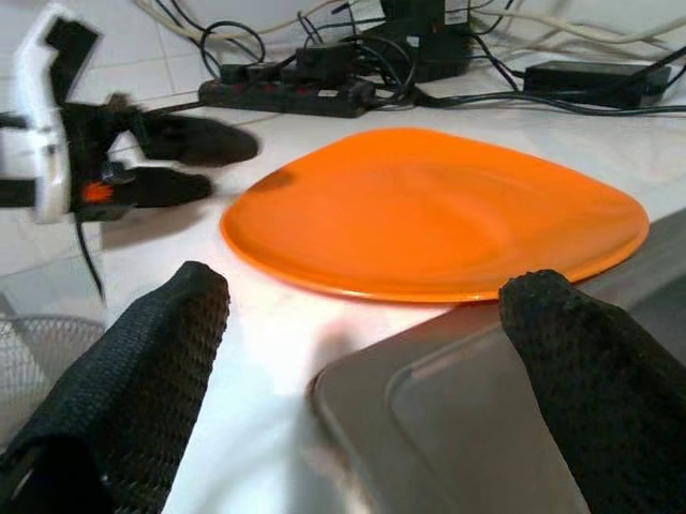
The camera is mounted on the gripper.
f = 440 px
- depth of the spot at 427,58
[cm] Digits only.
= 59.8
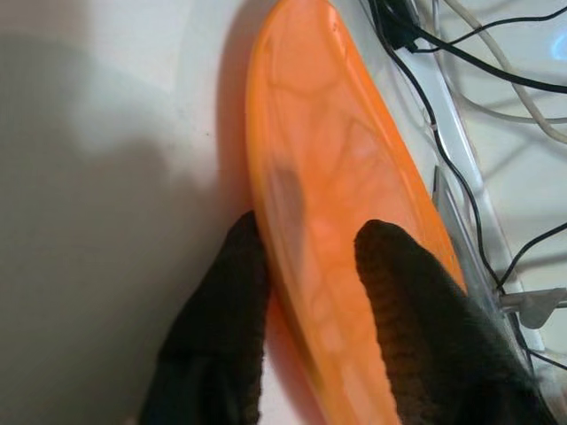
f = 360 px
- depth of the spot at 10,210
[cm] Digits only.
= 6.5
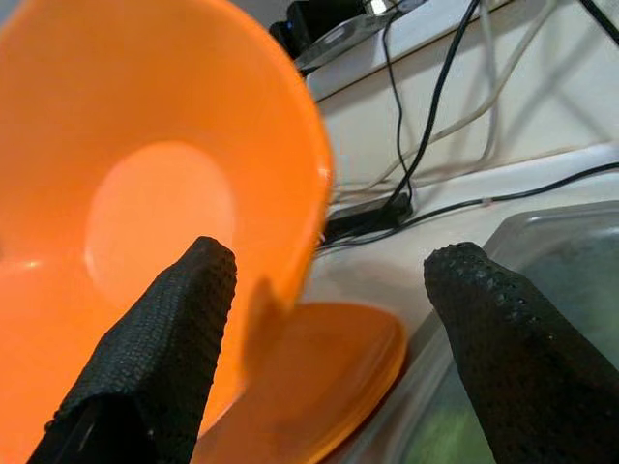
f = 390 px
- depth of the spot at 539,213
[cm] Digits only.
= 37.1
